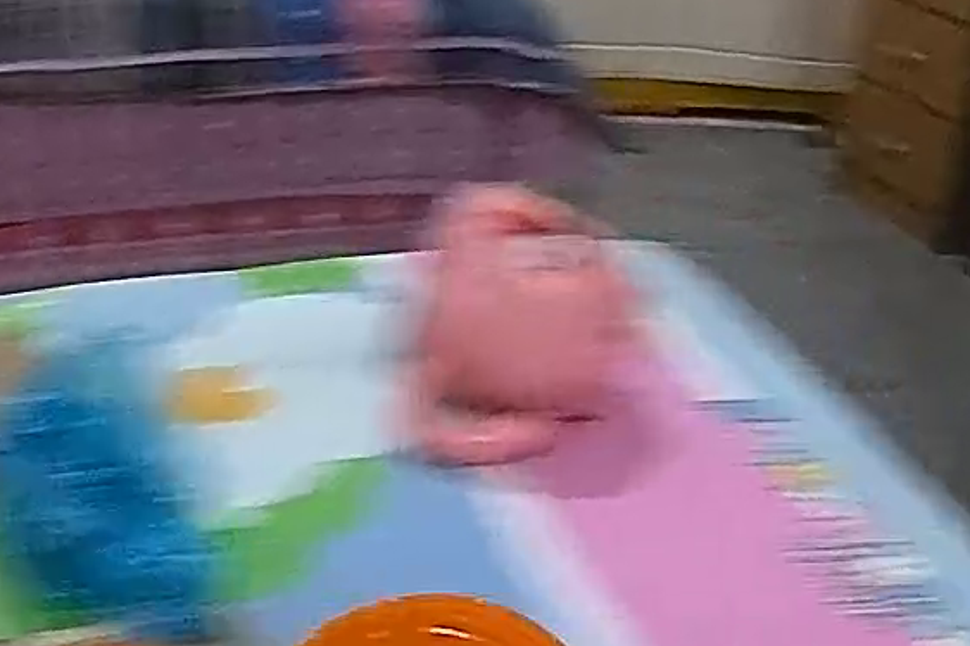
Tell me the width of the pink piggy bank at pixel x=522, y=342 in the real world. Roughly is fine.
0.07 meters
